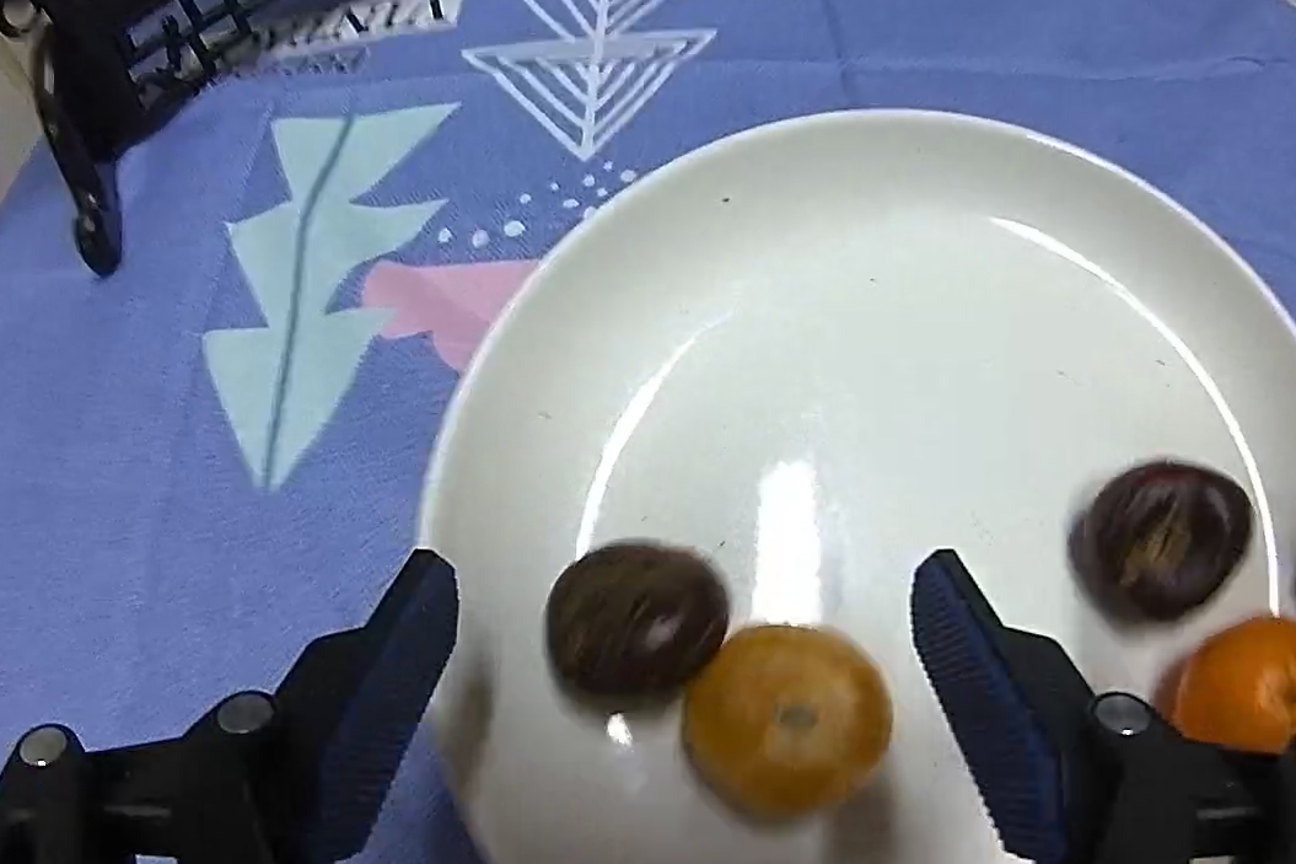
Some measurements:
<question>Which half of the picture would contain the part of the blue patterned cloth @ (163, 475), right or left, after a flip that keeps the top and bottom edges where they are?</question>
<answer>right</answer>
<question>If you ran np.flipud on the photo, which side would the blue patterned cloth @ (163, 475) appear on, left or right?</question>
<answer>left</answer>
